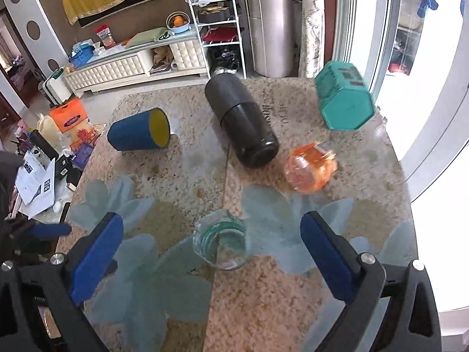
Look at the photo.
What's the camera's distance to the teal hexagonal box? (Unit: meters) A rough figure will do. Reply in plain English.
The camera is 0.29 m from the teal hexagonal box.
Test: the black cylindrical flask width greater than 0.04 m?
Yes
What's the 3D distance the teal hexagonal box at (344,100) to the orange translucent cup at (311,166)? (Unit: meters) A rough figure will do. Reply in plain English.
approx 0.14 m
